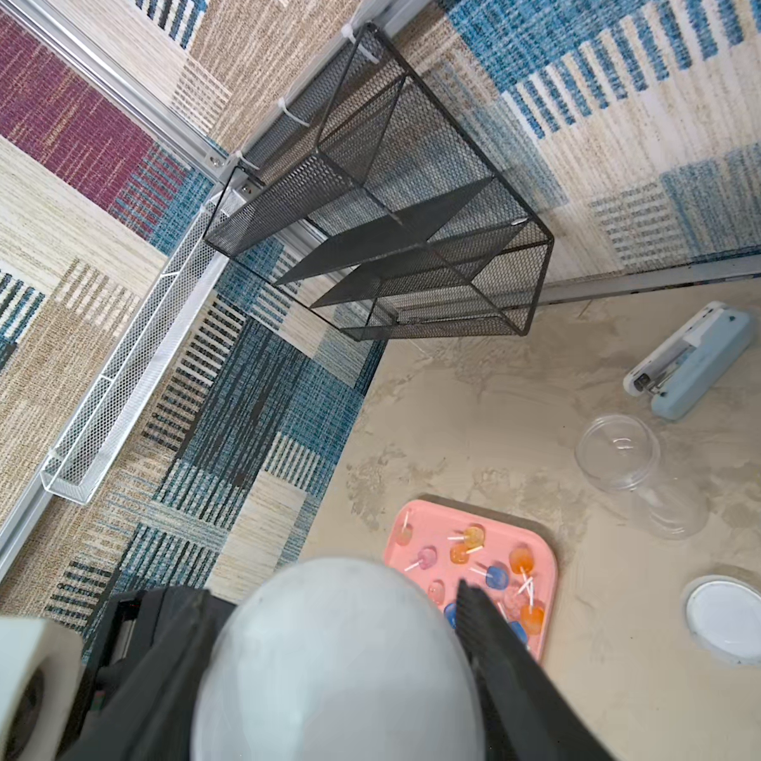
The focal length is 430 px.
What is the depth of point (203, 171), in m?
0.69
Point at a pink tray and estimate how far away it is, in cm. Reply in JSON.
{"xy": [435, 521], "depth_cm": 53.8}
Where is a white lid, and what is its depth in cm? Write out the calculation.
Position in the image: (735, 624)
Edges: (710, 651), (755, 589)
Size in the image = √((755 - 710)² + (651 - 589)²) = 77 px
Real size ≈ 5.2 cm
Distance from the camera = focal length × real size / size in the image = 430 × 5.2 / 77 = 29.0 cm
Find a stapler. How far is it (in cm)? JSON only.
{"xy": [684, 366], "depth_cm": 38.6}
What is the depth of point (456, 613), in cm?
9.7
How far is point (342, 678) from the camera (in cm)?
7.3
